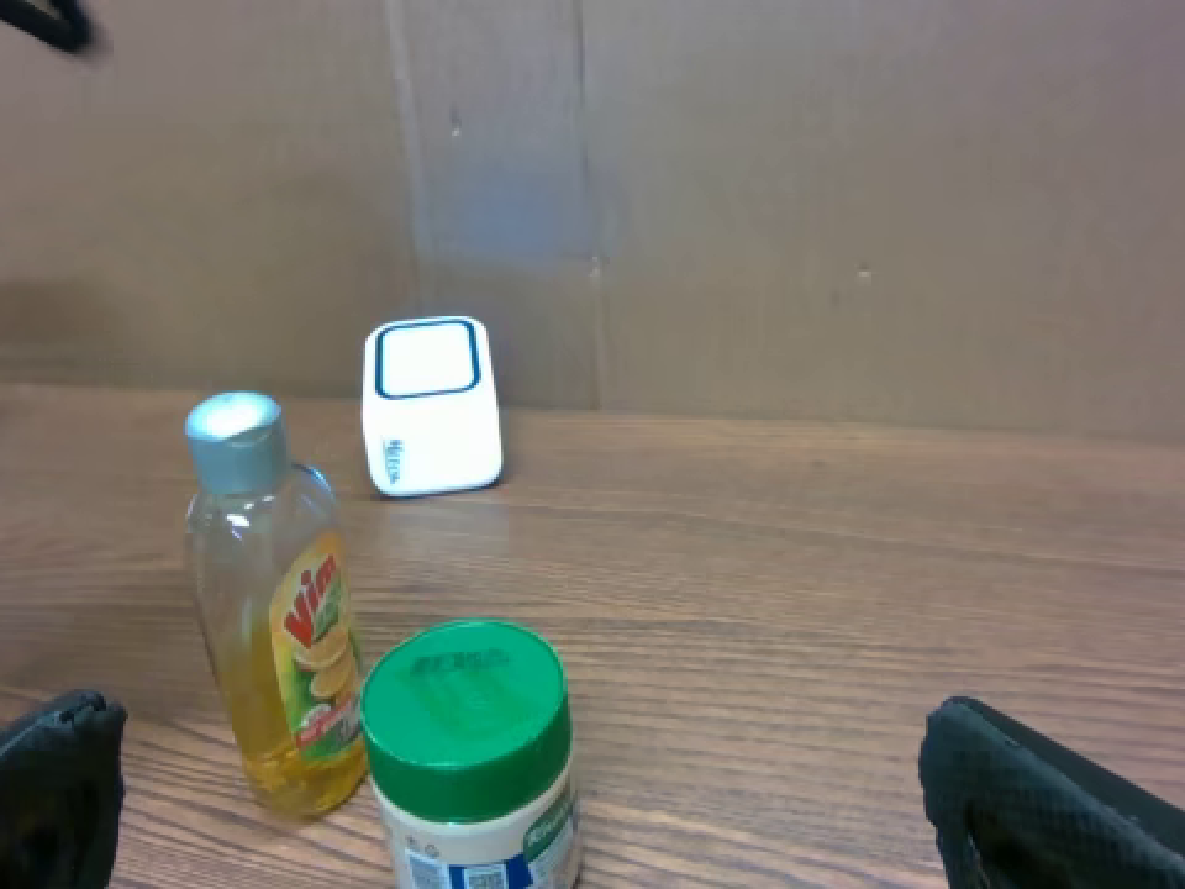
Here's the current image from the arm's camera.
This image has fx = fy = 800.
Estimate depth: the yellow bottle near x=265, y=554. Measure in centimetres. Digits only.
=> 26.8
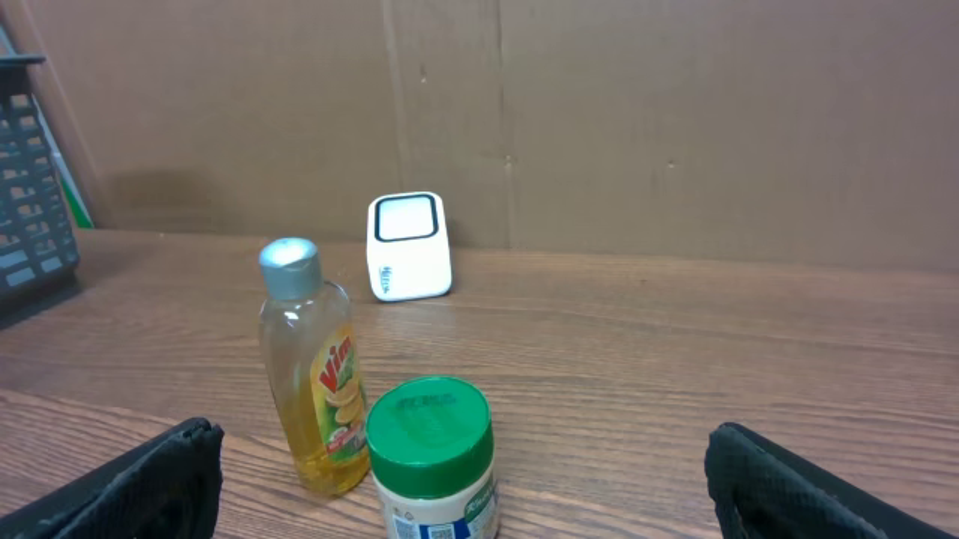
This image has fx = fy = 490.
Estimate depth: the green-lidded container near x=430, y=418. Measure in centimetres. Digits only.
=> 25.1
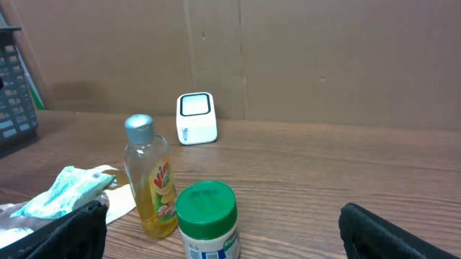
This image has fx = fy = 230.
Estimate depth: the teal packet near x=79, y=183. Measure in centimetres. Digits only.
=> 35.0
